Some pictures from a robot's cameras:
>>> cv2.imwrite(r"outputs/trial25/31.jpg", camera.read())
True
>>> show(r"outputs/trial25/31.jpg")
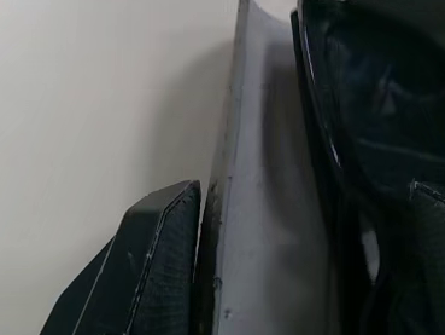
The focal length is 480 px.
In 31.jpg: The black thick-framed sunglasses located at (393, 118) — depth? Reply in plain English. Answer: From where the picture was taken, the black thick-framed sunglasses located at (393, 118) are about 122 millimeters away.
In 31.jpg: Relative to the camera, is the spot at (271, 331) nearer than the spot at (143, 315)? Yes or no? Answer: No.
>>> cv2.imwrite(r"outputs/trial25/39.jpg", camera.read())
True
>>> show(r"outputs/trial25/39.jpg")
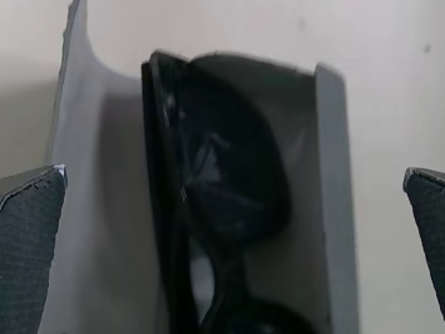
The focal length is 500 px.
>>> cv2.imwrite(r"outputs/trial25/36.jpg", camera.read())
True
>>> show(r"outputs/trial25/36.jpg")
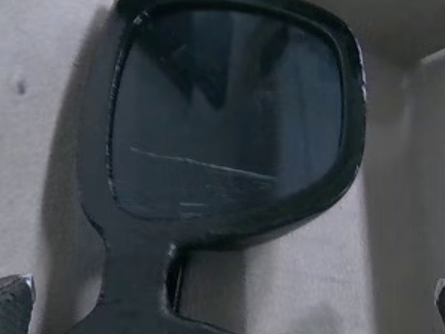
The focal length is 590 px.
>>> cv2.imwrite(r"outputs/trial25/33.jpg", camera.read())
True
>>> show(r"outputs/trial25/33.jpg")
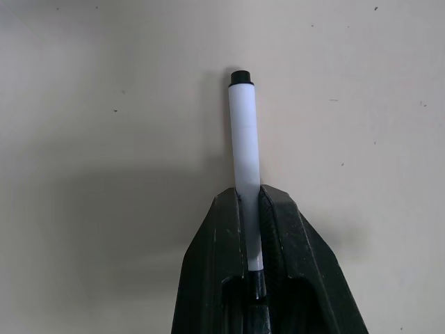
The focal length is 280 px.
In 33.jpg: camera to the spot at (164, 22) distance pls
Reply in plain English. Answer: The spot at (164, 22) is at a depth of 100 millimeters.
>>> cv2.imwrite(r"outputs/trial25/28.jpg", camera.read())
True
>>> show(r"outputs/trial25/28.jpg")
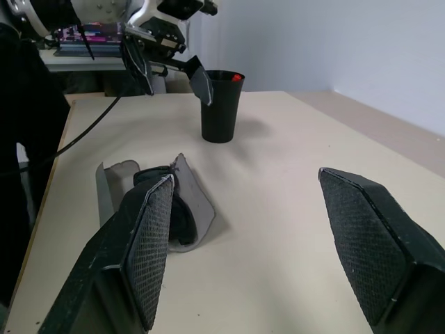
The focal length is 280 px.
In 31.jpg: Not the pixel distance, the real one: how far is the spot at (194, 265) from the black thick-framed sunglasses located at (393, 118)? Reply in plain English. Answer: Between the spot at (194, 265) and the black thick-framed sunglasses located at (393, 118), the distance is 63 millimeters.
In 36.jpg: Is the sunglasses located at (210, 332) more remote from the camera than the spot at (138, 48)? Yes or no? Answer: No.
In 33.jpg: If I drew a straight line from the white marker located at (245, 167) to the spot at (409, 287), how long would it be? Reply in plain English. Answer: A straight line from the white marker located at (245, 167) to the spot at (409, 287) would be 81 millimeters long.
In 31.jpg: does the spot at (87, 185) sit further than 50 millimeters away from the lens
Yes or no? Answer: Yes.
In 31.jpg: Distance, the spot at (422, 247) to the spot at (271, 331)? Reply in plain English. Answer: The segment joining the spot at (422, 247) and the spot at (271, 331) has a length of 38 millimeters.
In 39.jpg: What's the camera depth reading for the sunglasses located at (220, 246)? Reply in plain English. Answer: Along the camera's viewing axis, the sunglasses located at (220, 246) are 123 millimeters out.
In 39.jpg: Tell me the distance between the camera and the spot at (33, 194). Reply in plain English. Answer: The spot at (33, 194) is at a depth of 84 millimeters.
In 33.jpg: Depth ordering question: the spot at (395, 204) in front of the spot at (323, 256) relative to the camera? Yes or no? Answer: No.
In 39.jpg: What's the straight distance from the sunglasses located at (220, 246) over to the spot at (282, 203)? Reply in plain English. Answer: The distance of the sunglasses located at (220, 246) from the spot at (282, 203) is about 22 millimeters.
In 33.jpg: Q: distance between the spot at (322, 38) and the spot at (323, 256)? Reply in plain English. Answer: From the spot at (322, 38) to the spot at (323, 256) it is 78 millimeters.
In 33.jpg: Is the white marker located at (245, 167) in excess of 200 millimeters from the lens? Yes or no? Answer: No.
